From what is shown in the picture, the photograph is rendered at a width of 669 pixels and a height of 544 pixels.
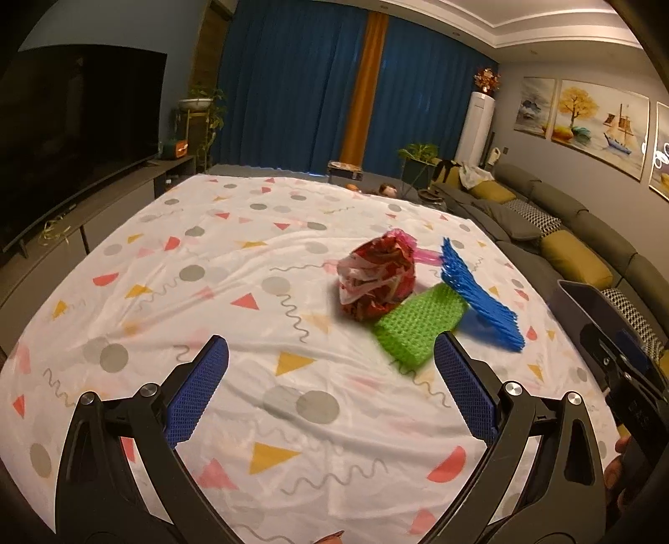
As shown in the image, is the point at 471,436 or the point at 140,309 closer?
the point at 471,436

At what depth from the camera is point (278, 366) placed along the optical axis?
0.631ft

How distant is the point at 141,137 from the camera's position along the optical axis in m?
1.197

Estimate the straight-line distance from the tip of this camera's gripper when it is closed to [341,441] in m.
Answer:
0.089

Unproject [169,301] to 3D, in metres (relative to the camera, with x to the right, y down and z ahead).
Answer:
(-0.164, 0.035, 0.219)

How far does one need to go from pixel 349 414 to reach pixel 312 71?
3292mm

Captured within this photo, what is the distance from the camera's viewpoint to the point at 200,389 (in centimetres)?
7.9

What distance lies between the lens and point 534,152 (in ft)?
6.266

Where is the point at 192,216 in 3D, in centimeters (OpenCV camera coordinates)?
(-22.8, -8.2, 37.1)

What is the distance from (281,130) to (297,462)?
10.656ft

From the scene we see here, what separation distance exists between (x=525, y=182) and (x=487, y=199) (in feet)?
1.704

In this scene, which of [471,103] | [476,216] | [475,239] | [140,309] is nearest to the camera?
[140,309]

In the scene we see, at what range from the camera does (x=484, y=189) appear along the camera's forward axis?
2.129m

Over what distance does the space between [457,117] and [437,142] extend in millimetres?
487

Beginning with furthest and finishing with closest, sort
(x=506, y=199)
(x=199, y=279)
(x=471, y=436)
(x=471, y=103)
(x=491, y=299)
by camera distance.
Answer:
(x=471, y=103) > (x=506, y=199) > (x=491, y=299) > (x=199, y=279) > (x=471, y=436)

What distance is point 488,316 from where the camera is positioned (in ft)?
0.826

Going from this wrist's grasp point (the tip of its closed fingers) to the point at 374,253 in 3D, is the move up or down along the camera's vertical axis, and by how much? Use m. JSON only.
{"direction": "up", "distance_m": 0.048}

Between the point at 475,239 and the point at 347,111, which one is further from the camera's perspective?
the point at 347,111

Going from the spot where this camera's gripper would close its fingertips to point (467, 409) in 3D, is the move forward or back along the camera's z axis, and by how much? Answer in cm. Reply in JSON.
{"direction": "back", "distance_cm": 5.9}

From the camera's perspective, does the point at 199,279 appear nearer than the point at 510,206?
Yes

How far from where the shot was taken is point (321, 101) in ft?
8.511

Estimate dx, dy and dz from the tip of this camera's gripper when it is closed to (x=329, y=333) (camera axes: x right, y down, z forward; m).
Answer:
(-0.001, 0.028, 0.103)

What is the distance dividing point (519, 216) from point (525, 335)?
1.885 m

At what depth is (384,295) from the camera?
24.8cm

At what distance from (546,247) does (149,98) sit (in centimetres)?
298.8

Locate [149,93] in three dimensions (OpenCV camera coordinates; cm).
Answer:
(-121.8, -115.7, 106.9)

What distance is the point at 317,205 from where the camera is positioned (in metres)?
0.494
